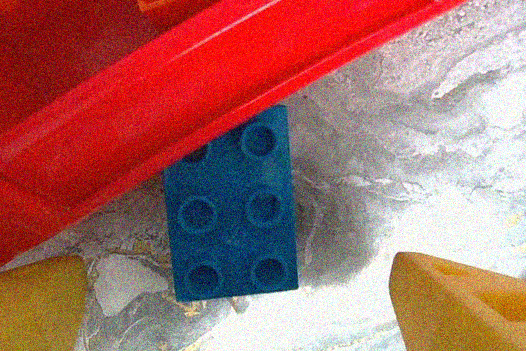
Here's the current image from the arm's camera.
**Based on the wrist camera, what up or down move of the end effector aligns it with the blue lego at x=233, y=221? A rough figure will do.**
15 mm up.

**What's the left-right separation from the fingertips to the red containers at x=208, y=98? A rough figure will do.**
5 mm left.

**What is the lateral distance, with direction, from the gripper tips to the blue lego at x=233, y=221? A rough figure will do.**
1 mm left.

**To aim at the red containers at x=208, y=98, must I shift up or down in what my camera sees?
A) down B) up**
B) up

